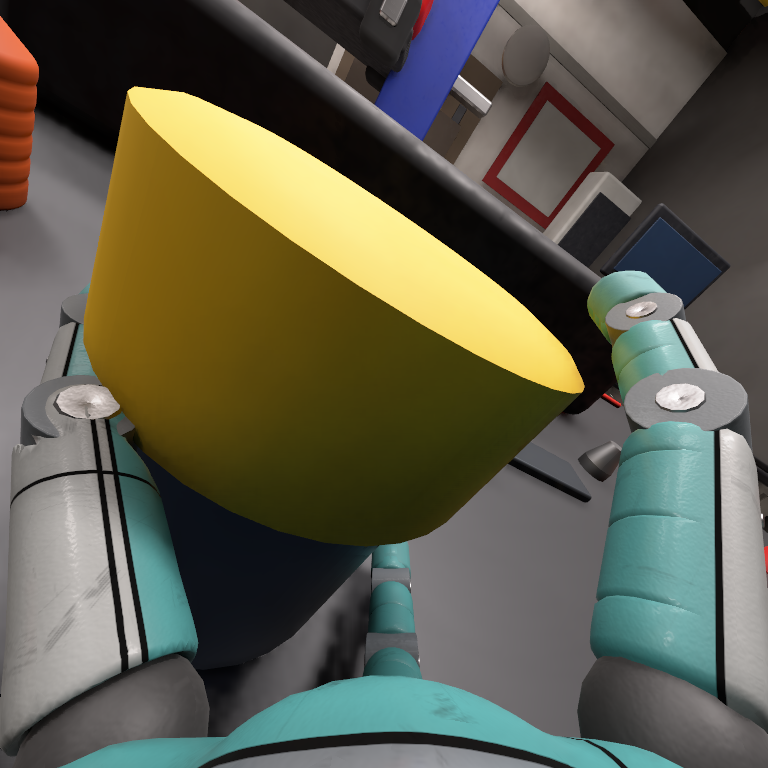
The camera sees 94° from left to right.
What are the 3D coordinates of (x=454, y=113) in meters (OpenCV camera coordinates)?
(0.776, -2.979, 3.904)

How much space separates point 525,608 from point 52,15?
72.6 cm

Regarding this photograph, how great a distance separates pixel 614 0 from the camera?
3588mm

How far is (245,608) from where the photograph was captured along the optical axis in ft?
0.34

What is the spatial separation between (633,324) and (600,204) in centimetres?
482.6

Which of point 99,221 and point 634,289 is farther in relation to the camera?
point 99,221

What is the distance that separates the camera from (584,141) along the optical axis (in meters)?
4.13

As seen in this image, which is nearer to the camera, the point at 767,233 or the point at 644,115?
the point at 767,233

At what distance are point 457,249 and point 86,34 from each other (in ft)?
1.62

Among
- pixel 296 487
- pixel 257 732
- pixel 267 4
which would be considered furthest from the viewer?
pixel 267 4

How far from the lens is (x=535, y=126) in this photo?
4.06 metres

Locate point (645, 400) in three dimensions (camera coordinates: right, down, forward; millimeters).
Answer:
(51, 3, 69)

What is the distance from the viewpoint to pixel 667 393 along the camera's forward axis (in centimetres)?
6.7

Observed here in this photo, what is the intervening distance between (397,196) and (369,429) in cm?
49.4

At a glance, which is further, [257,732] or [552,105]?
[552,105]

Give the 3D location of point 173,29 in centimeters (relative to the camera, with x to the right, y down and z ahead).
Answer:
(-23.3, -39.3, 39.3)

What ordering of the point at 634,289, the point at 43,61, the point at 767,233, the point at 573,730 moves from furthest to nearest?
the point at 767,233
the point at 43,61
the point at 573,730
the point at 634,289

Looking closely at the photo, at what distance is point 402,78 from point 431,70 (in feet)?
0.69

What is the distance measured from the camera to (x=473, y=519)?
27.1cm

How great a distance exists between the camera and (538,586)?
25.2 cm

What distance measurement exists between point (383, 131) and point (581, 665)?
0.55 meters

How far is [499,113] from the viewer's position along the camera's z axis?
13.270 ft

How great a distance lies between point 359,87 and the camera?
3482mm
